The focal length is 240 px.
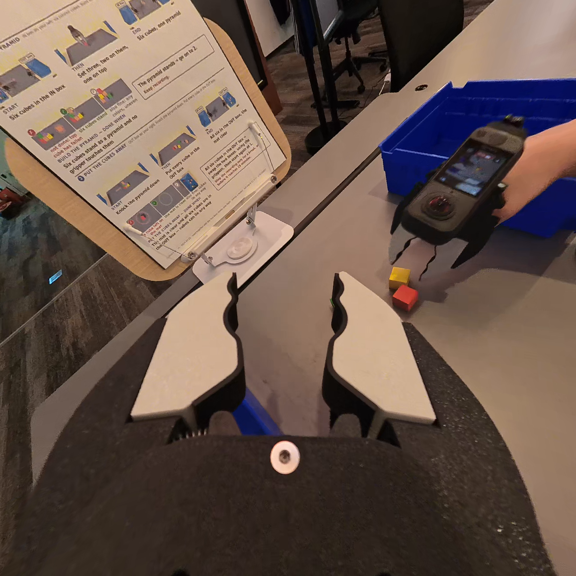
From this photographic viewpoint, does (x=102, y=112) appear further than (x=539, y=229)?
No

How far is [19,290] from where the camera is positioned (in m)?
2.655

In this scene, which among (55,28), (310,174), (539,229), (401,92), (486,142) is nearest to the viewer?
(486,142)

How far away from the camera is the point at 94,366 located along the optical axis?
51.5 cm

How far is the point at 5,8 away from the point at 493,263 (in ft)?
2.179

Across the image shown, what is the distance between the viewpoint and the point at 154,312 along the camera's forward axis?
547 millimetres

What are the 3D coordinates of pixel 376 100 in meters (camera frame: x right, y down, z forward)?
(0.269, -0.568, 0.730)

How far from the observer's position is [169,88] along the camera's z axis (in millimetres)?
329

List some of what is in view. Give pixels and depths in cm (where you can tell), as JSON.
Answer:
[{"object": "blue bin", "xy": [414, 149]}, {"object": "white stand", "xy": [246, 240], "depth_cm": 55.8}]

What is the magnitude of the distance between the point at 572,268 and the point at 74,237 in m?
4.014

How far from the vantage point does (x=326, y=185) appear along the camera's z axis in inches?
23.12

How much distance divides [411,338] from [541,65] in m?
0.968

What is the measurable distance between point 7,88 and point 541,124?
29.37 inches

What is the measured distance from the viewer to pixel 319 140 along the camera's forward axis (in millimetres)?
2004

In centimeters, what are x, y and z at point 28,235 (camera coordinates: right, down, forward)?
(-391.9, -79.6, 365.1)

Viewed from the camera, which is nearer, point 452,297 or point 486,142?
point 486,142

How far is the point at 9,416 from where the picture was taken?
1.600 m

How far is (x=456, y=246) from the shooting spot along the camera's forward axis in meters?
0.276
